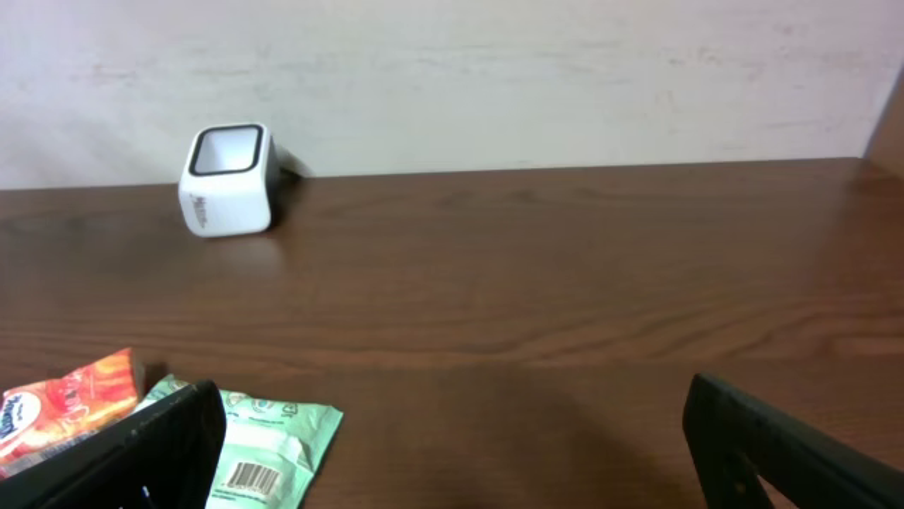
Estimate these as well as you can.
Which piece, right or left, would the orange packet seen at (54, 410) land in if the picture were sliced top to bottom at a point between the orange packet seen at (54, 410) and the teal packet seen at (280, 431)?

left

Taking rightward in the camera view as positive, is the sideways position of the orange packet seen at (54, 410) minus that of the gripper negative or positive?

negative

